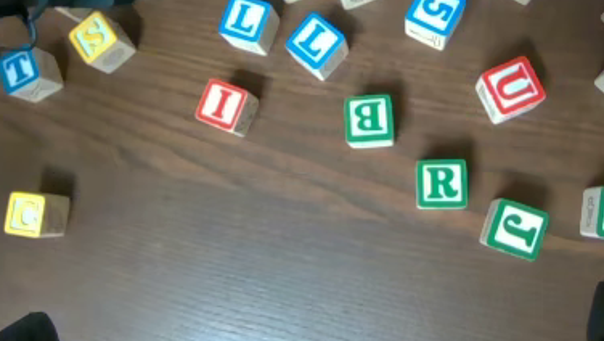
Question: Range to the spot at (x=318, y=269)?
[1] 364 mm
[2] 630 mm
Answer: [1]

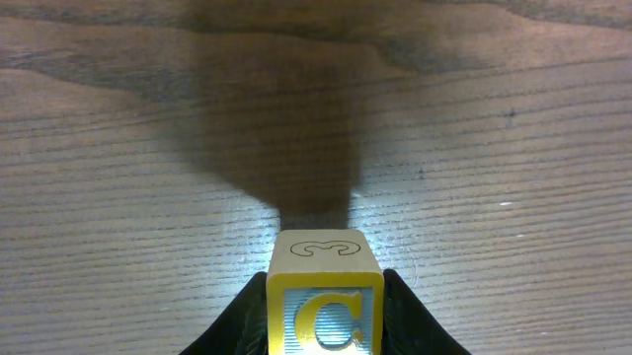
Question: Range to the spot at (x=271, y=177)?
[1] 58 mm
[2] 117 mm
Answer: [2]

